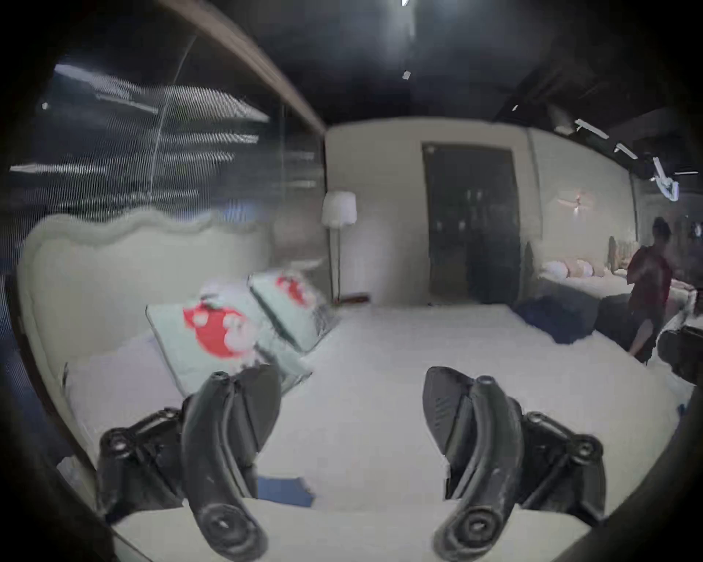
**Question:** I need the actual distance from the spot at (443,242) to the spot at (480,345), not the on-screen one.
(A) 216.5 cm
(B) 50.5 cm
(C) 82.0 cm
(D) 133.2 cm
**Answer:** A

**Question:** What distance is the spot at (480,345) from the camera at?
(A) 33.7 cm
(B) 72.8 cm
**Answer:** B

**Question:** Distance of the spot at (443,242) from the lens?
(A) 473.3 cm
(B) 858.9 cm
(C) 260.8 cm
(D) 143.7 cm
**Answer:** C

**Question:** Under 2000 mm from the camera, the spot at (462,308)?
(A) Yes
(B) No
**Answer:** A

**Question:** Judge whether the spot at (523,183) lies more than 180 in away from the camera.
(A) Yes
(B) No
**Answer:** B

